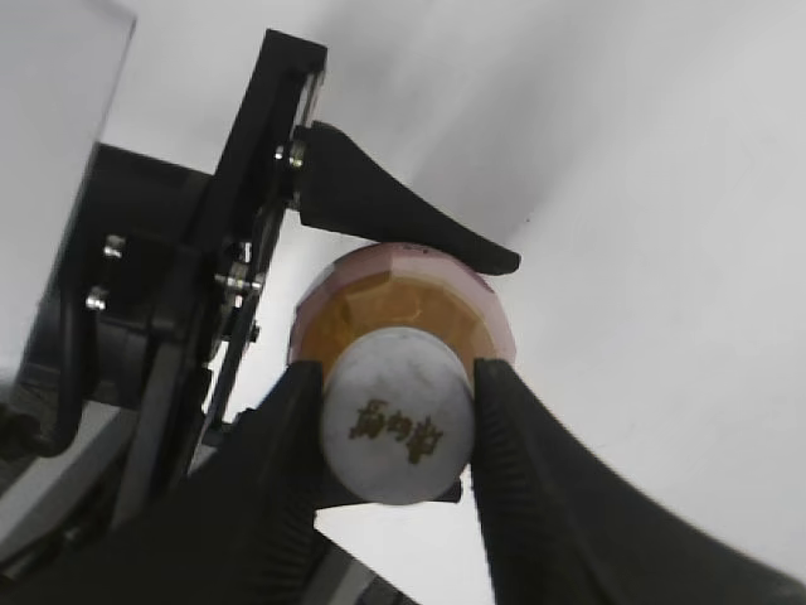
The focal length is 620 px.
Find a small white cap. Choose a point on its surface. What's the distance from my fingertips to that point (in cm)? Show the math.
Where the fingertips would meet: pixel (399, 409), depth ≈ 12.1 cm
Small white cap: pixel (398, 427), depth ≈ 10.8 cm
Forward = object depth − fingertip depth = 10.8 − 12.1 = -1.3 cm
Right of the fingertips ≈ 0.0 cm
Down from the fingertips ≈ 0.0 cm
Distance = √(forward² + right² + down²) = √((-1.3)² + 0.0² + 0.0²) = 1.3 cm
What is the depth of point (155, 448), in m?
0.15
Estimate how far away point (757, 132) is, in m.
0.31
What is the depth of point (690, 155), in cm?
31.0
